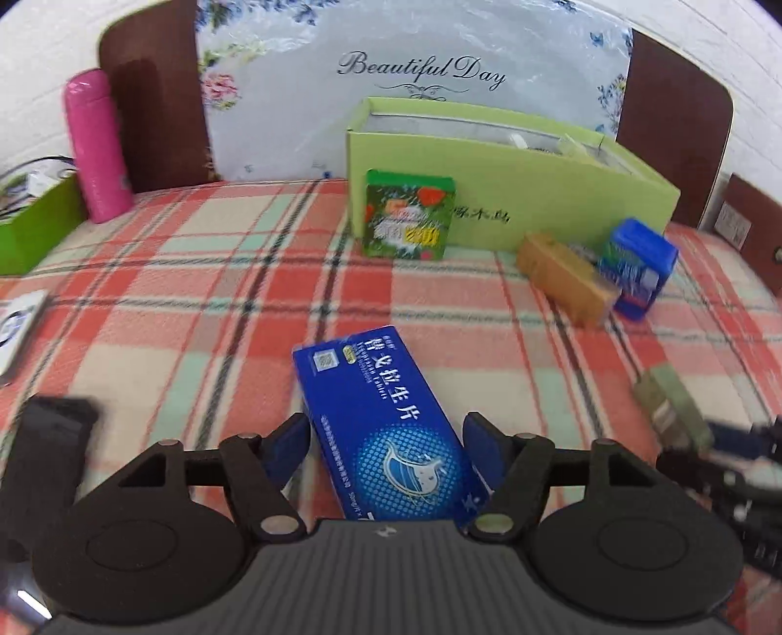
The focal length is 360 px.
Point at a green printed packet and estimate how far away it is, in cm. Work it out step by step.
Position in the image: (408, 208)
Edges: (365, 212), (451, 218)
Size in pixels = sqrt((451 - 365)^2 + (218 - 212)^2) = 86 px
True size: about 5.8 cm
Depth = focal length * true size / size in pixels = 360 * 5.8 / 86 = 24.3 cm
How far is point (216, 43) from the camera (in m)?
0.264
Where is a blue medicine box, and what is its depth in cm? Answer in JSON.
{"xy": [397, 461], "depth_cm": 11.8}
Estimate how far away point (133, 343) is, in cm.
19.6
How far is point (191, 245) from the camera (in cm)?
27.3
